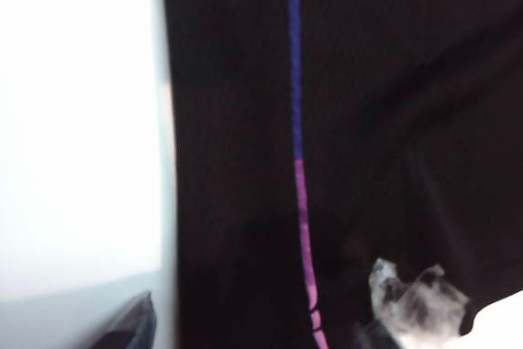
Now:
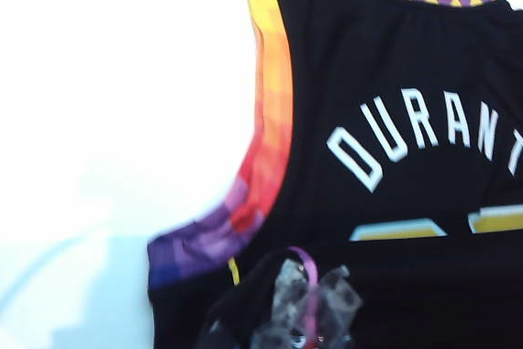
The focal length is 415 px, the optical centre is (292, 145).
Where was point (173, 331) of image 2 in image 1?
out of view
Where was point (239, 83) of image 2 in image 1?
out of view
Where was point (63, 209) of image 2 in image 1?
out of view
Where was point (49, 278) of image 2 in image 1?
out of view
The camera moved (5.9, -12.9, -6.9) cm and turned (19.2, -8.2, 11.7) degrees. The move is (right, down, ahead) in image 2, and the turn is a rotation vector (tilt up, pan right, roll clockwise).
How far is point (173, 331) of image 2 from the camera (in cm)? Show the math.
Same point in image 1: out of view, so can't triangulate
Estimated depth: about 20.0 cm
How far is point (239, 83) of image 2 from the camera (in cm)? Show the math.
Same point in image 1: out of view, so can't triangulate
Estimated depth: about 25.8 cm
